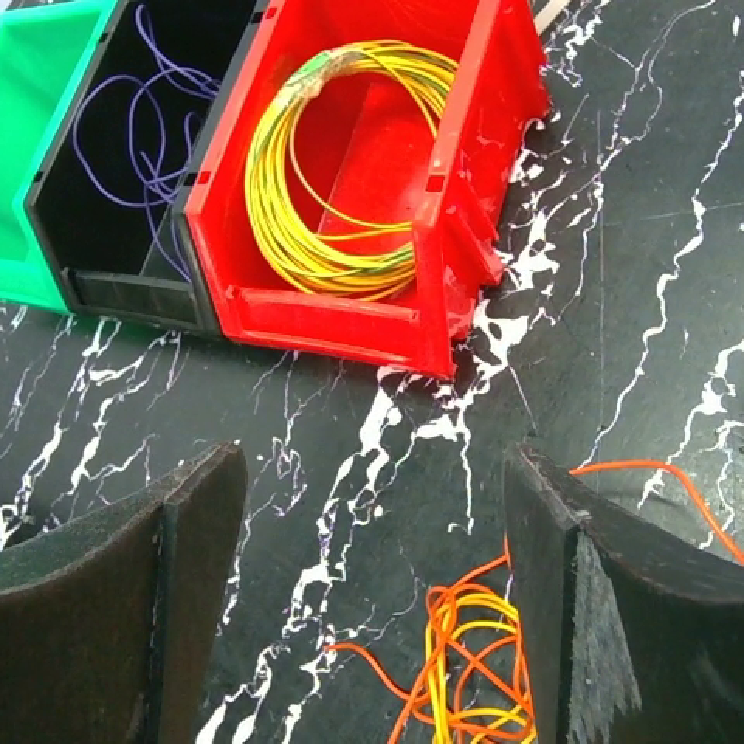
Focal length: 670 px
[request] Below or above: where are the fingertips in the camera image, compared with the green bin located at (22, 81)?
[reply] Below.
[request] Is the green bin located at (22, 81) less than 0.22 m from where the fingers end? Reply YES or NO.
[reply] NO.
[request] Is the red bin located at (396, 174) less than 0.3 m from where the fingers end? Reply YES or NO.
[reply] YES.
